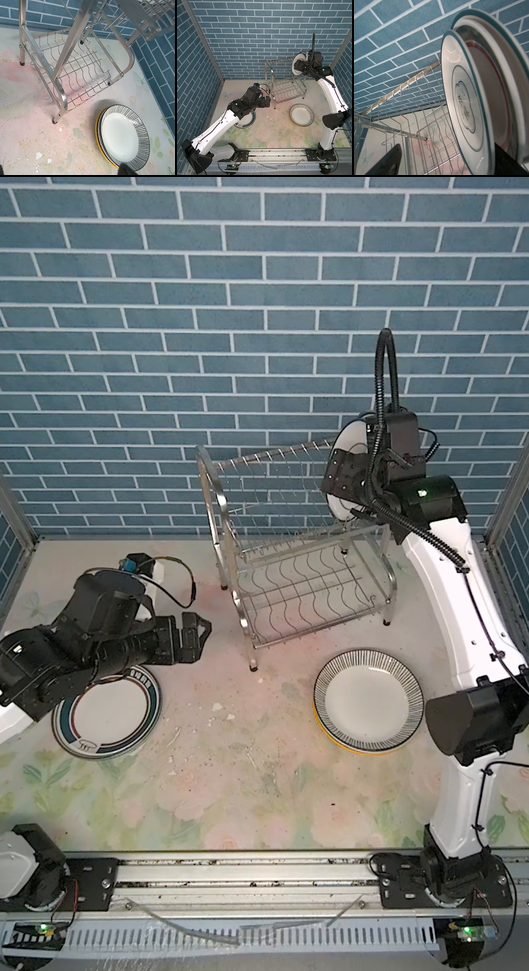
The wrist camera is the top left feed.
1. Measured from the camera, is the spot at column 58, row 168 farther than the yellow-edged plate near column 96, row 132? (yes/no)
No
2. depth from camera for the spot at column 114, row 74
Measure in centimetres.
61.2 centimetres
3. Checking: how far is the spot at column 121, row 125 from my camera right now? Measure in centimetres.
46.7 centimetres
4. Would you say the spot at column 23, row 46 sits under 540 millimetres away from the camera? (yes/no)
Yes
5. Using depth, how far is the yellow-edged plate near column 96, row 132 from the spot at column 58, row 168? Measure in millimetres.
157 millimetres
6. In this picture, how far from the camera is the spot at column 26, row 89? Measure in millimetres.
355 millimetres
